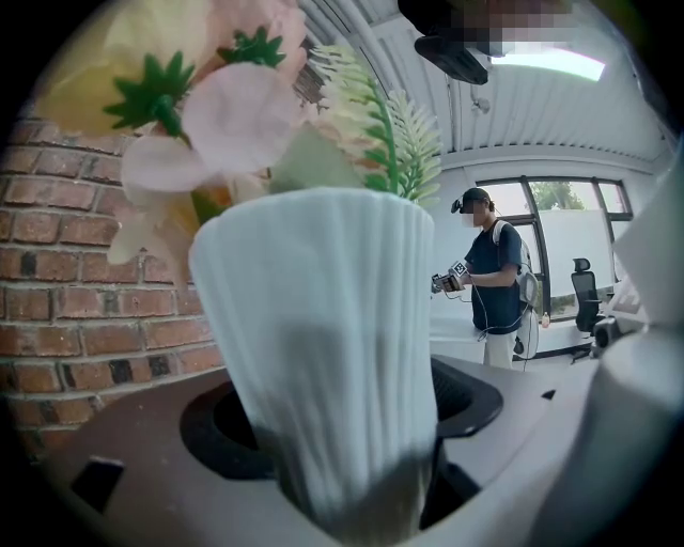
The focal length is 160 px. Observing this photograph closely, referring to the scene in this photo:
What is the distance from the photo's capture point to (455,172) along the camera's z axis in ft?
5.813

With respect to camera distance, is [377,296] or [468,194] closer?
[377,296]

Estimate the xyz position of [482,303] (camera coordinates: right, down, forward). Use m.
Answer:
(0.859, 0.170, 0.815)

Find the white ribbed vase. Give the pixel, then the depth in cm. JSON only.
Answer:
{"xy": [320, 341], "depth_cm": 5.5}

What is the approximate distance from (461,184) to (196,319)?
275.8cm

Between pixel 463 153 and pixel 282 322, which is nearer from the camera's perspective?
pixel 282 322

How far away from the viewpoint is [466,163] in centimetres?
162.3

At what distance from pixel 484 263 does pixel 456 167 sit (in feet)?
6.063

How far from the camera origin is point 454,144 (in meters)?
1.573

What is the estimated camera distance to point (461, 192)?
174.7 cm

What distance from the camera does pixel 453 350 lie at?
0.759m

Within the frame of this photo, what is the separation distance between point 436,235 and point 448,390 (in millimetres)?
2233

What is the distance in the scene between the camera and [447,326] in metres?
1.064

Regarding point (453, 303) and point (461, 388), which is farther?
point (453, 303)

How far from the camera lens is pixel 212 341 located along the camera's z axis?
0.870 ft

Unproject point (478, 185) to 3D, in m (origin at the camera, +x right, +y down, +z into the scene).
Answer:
(1.867, -1.269, 1.685)

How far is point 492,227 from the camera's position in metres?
0.743

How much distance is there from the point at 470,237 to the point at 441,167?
3.481 feet
